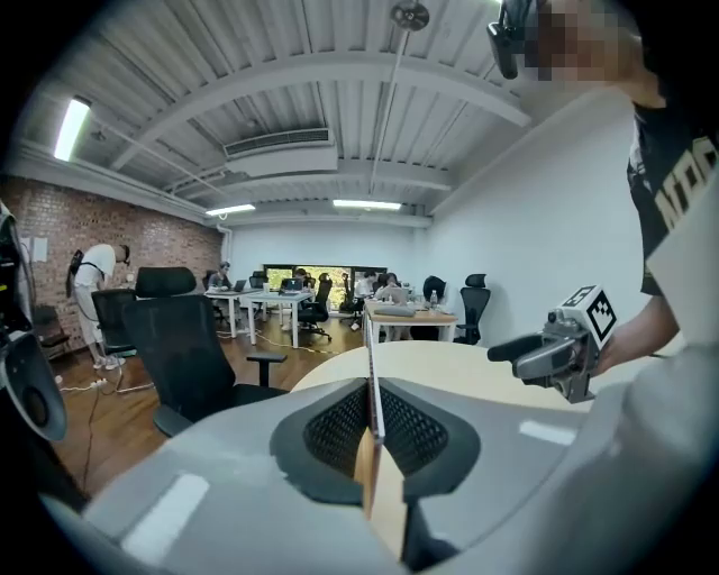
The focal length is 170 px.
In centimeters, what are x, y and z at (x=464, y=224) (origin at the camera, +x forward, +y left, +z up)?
(229.2, -152.8, 107.9)

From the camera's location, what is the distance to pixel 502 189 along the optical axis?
1.449m

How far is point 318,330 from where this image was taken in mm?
2905

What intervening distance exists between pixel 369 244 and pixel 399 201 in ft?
4.218

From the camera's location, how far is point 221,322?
2931 mm

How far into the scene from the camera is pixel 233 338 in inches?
91.44

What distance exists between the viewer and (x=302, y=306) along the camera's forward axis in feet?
9.388

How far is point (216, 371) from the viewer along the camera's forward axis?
651 mm

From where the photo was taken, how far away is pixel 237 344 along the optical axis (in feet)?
7.074

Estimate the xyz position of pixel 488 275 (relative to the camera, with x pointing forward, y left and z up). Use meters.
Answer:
(1.854, -1.538, 0.230)

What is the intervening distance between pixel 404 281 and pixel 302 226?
9.999ft

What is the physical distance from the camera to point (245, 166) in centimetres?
174.6

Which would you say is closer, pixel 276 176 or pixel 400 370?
pixel 400 370

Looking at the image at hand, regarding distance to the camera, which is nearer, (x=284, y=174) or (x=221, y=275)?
(x=284, y=174)

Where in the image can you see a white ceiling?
(282,91)

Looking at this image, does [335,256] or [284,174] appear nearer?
[284,174]

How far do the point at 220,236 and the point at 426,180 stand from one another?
5.216m

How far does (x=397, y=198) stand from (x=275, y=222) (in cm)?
314.4
